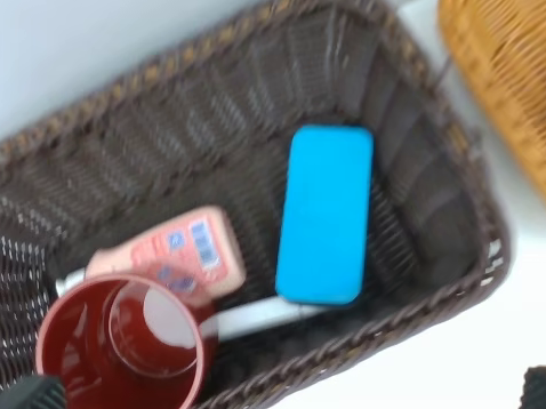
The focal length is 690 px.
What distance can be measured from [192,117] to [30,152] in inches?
3.78

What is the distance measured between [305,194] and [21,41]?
0.596 ft

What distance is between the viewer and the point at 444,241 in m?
0.392

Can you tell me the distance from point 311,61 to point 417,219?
0.115m

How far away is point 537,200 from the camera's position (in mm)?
434

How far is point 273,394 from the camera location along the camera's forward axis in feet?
1.097

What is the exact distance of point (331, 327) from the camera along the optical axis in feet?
1.269

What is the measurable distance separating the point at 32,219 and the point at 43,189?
30 millimetres

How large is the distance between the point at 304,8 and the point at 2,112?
0.658 feet

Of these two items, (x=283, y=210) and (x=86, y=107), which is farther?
(x=283, y=210)

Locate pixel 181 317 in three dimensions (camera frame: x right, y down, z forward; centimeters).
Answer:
(-5.7, 7.0, 43.2)

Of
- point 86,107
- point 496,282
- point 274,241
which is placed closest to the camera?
point 496,282

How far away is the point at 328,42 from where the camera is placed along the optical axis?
1.332 feet

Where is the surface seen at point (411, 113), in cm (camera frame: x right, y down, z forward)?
(7.5, -4.9, 37.9)

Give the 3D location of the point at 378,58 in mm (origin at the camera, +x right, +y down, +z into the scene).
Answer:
(59, -81, 389)

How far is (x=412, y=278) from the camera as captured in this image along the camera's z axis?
1.371 feet

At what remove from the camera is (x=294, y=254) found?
408 millimetres

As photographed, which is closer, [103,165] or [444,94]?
[444,94]

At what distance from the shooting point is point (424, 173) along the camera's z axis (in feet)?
1.281

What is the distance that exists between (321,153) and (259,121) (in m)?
0.053

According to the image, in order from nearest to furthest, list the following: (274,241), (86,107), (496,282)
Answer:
1. (496,282)
2. (86,107)
3. (274,241)

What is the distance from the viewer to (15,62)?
400 mm
